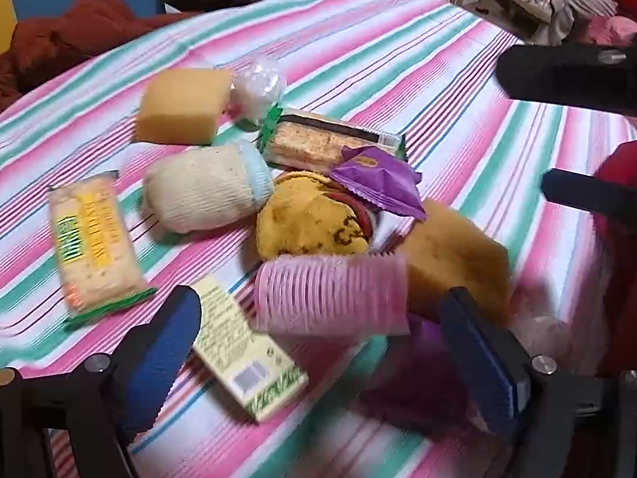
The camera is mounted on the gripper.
Q1. To tow the sponge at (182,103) over to the pink hair roller, which way should the robot drag it, right or left?
A1. right

Q2. Placing a thin print of this photo face up on a lightbox and looking down, which side would the sponge appear on: right or left?
A2. left

Q3. Moving straight at a fixed speed, which of the pink hair roller or the sponge would take the camera fewer seconds to touch?
A3. the pink hair roller

Q4. After a horizontal flip of this frame, like a selfie preview, where would the brown cloth at (46,48) appear: left or right?
A4. right

Q5. If this photo were flipped left-to-right, on which side would the brown cloth at (46,48) appear, left or right?
A5. right

